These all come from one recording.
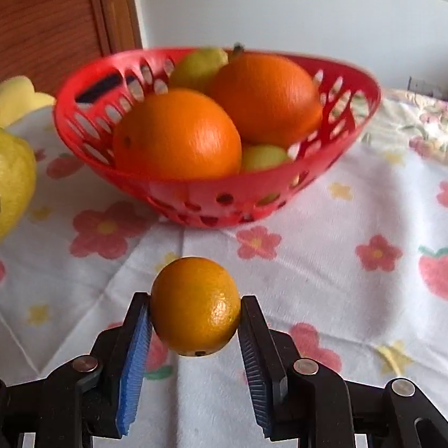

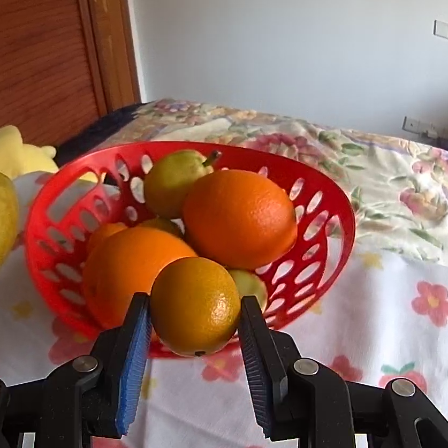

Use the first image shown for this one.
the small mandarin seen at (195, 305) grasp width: 3.1cm
